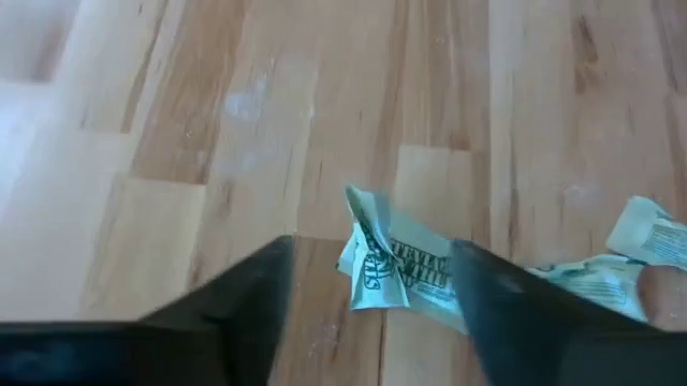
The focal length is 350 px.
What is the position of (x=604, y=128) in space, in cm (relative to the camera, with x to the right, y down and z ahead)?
(12.8, -3.4, 17.0)

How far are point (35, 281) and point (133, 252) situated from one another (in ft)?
0.138

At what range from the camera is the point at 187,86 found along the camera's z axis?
0.175 metres

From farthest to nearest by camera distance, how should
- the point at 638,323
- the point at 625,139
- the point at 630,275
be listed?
the point at 625,139
the point at 630,275
the point at 638,323

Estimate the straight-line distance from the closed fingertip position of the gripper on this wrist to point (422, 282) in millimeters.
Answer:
46

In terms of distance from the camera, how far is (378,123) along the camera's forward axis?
0.558 feet

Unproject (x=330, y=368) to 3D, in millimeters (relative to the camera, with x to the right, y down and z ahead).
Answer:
(-6, 70, 141)

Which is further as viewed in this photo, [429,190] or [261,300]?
[429,190]

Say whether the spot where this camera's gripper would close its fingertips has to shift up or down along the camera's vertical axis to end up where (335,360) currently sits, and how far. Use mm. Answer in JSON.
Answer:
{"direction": "down", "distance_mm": 48}

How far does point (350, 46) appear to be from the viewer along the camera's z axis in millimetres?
182

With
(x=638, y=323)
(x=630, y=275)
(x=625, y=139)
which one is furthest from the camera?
(x=625, y=139)

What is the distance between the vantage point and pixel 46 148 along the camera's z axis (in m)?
0.165

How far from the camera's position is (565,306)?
6.5 centimetres

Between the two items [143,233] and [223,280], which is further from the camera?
[143,233]

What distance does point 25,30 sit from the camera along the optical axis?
18.3cm

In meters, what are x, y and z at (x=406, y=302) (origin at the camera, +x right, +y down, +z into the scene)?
(0.025, 0.044, 0.144)

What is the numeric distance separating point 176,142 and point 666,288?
0.758 ft

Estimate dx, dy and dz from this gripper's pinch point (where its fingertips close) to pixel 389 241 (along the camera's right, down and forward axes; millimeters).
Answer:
(8, 0, 40)

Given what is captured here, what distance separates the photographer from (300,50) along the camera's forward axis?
181mm

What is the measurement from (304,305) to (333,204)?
46 millimetres

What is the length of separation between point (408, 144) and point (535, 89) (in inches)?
2.88

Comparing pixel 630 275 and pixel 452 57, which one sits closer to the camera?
pixel 630 275

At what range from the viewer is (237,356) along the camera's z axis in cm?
6.5

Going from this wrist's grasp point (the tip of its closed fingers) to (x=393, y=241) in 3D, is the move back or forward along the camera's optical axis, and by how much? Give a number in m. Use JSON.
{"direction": "forward", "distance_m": 0.040}

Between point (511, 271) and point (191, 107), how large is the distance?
0.159m

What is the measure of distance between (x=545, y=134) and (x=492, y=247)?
0.064m

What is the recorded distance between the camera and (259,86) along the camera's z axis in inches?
6.89
